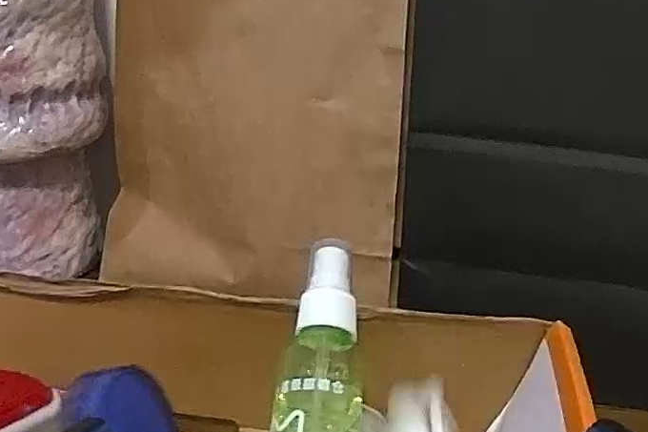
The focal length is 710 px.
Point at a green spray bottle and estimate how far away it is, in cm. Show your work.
Location: (314, 414)
Opposite edges: (272, 405), (361, 410)
Apparent size = √((361 − 272)² + (410 − 405)²) = 89 px
True size ≈ 3.1 cm
Distance from the camera = focal length × true size ÷ apparent size = 710 × 3.1 ÷ 89 = 24.7 cm
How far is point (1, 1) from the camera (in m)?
0.37
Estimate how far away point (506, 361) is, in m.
0.28
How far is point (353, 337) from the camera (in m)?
0.26
